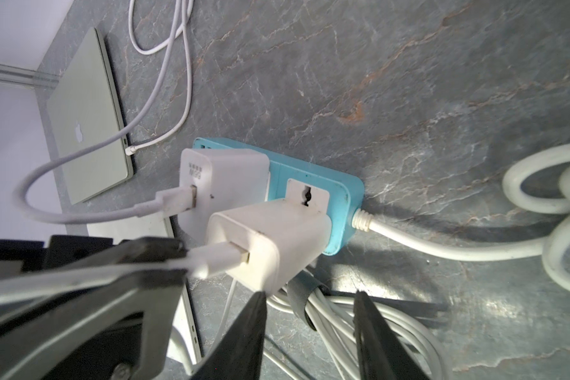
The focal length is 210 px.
(1) In the image, to point at the white adapter block located at [279, 229], up or down for the end effector?
Solution: Nudge it up.
(2) What two moves in the plane at right angles to the fingers would put the TCP in line with the turquoise plastic power strip located at [343, 185] in centimetres? No need to be exact.
Solution: It needs 2 centimeters right and 3 centimeters up.
